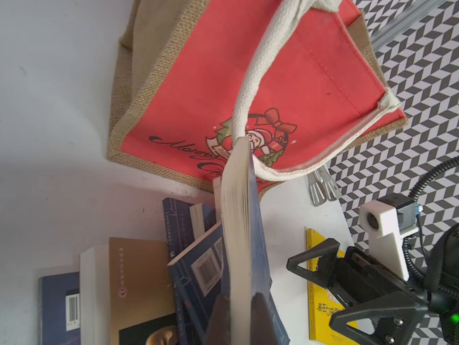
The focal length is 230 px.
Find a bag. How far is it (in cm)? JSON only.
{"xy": [284, 77], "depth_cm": 20.0}
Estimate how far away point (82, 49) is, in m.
0.336
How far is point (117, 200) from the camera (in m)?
0.289
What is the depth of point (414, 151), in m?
0.654
